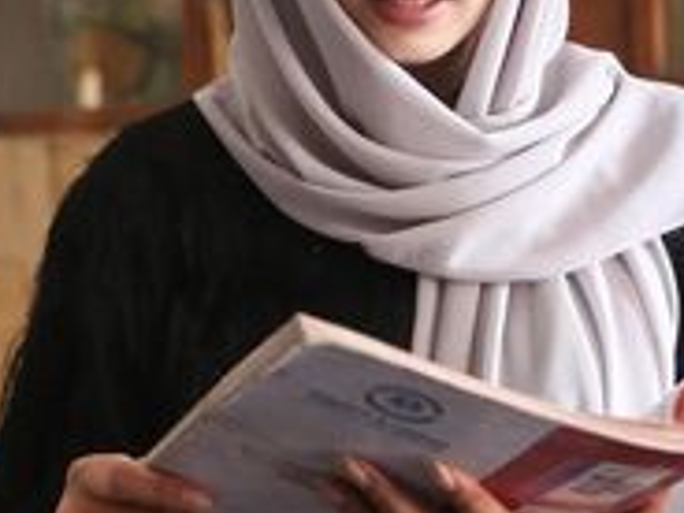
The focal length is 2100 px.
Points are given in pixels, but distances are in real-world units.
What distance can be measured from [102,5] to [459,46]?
3.09 m

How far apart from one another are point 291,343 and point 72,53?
3.50 metres

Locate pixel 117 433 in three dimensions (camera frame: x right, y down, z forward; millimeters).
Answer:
(-115, 90, 1075)

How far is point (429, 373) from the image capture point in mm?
787

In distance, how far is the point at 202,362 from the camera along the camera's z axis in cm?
109

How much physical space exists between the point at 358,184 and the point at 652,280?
163mm

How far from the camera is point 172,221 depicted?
3.63 feet

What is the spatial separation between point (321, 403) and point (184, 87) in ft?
10.9

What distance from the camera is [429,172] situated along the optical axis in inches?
43.4

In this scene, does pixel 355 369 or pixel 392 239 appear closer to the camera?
pixel 355 369

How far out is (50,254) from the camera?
3.69 feet

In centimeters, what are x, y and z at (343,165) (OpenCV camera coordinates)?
(0, -5, 112)

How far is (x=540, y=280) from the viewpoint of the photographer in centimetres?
112

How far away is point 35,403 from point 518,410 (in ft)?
1.22

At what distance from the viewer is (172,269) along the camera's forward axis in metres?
1.10

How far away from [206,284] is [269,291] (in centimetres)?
3

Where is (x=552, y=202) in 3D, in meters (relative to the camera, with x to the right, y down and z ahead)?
(0.11, -0.03, 1.12)

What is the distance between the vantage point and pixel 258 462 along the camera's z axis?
871mm

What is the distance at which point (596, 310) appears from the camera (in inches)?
43.7

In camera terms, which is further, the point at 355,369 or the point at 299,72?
the point at 299,72
